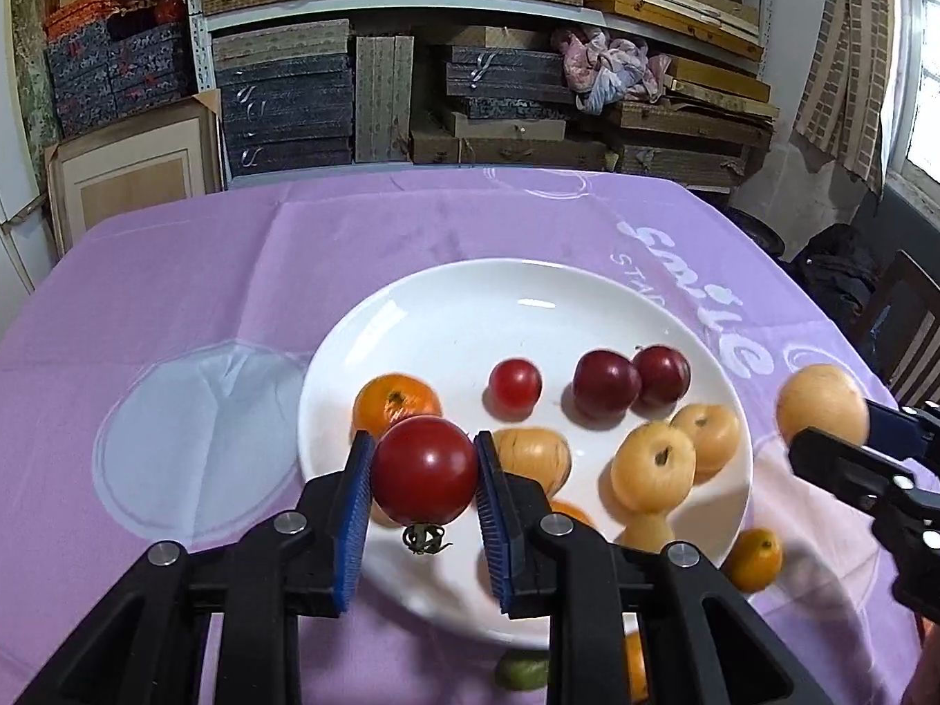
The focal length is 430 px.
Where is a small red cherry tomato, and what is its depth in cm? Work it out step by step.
Location: (516, 381)
Edge pixels: (489, 388), (541, 388)
Apparent size = 541 - 489 = 52 px
Real size ≈ 3.0 cm
Distance from the camera = focal length * real size / apparent size = 430 * 3.0 / 52 = 24.8 cm
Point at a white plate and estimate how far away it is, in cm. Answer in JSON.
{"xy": [443, 324], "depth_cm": 29.1}
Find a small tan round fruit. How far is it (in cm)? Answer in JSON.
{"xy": [654, 458], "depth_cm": 17.6}
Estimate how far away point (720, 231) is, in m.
0.47
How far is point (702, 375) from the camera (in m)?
0.24
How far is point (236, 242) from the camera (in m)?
0.41
